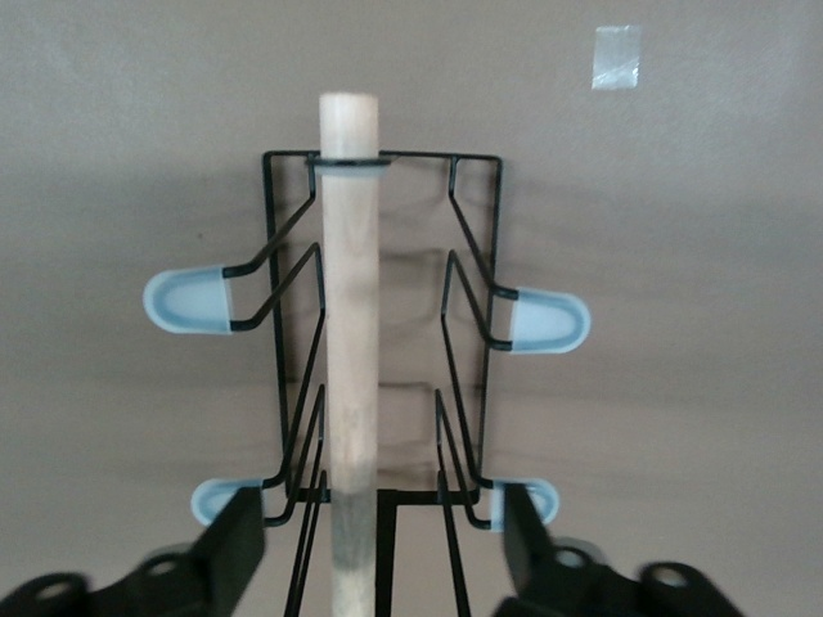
- Wrist image vertical direction from the tool axis for the wooden rod: up
- the wooden rod distance to camera (cm): 10.7
- lateral gap from the fingertips to the wooden rod (cm): left 0.4
